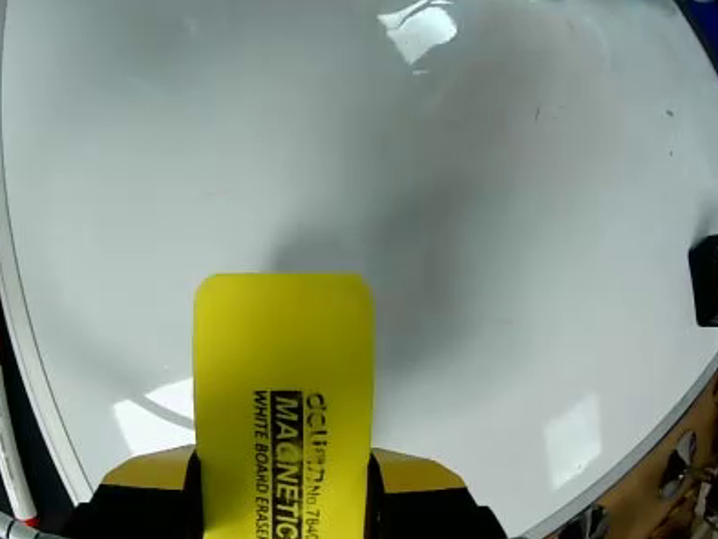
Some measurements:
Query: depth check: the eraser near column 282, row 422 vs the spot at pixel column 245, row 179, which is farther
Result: The spot at pixel column 245, row 179 sits farther back.
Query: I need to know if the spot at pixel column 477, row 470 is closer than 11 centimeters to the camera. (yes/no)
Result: No
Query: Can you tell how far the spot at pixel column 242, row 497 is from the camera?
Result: About 8.2 centimeters.
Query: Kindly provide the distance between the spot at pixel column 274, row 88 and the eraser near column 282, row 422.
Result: approx 17.0 centimeters
